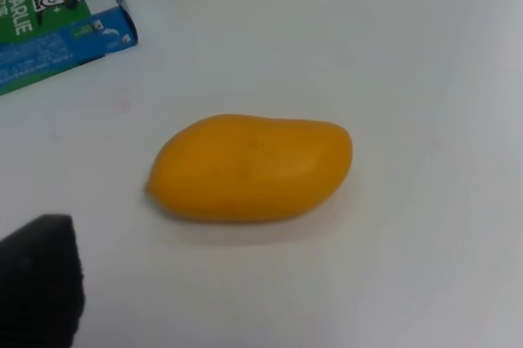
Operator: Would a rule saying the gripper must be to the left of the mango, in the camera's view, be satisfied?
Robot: no
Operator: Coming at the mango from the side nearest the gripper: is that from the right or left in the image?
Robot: right
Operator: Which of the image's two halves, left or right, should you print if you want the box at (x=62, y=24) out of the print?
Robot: right
